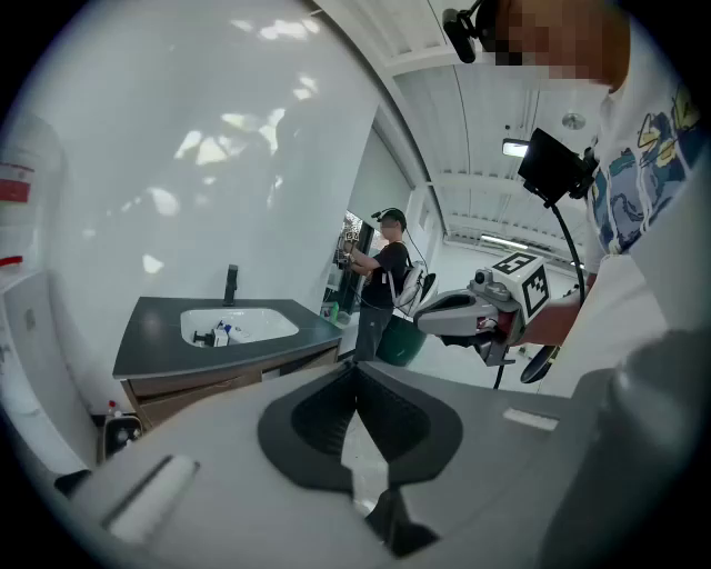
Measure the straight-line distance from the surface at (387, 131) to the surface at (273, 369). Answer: Around 88.4 in, point to point.
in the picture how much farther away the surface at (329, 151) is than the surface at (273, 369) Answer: Around 17.0 in, I think.
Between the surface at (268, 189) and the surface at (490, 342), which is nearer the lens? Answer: The surface at (490, 342) sits closer.
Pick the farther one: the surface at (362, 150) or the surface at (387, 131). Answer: The surface at (387, 131) is more distant.
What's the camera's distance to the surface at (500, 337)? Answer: That's 7.4 in.
